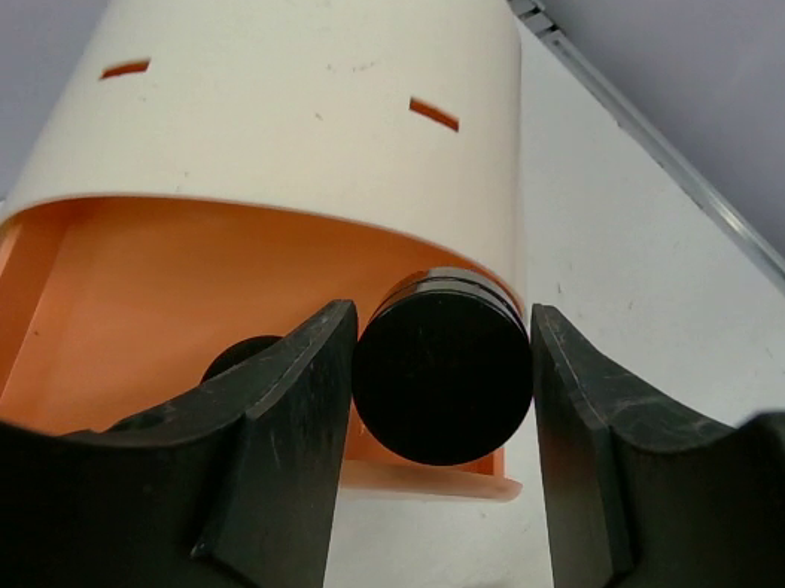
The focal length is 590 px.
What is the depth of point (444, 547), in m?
0.377
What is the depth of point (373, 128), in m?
0.207
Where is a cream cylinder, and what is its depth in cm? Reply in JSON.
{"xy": [300, 51], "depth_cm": 21.5}
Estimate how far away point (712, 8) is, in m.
0.496
